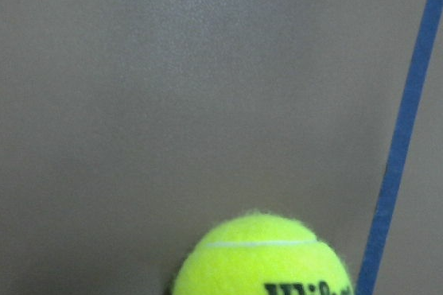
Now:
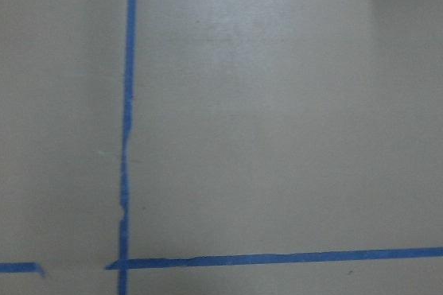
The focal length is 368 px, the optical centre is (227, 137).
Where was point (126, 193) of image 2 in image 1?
out of view
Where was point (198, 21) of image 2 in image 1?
out of view
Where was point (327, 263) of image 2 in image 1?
out of view
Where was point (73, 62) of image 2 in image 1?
out of view
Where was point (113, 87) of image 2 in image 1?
out of view
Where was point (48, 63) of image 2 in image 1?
out of view
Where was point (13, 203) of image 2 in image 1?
out of view
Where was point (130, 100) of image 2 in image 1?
out of view
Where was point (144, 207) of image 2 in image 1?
out of view
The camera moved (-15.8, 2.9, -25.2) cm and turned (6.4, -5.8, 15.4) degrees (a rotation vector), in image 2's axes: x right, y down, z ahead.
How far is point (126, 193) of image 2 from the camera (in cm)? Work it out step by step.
In image 1: out of view, so can't triangulate
Estimated depth: about 39.2 cm
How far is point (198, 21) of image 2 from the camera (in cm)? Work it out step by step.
In image 1: out of view, so can't triangulate
Estimated depth: about 41.9 cm
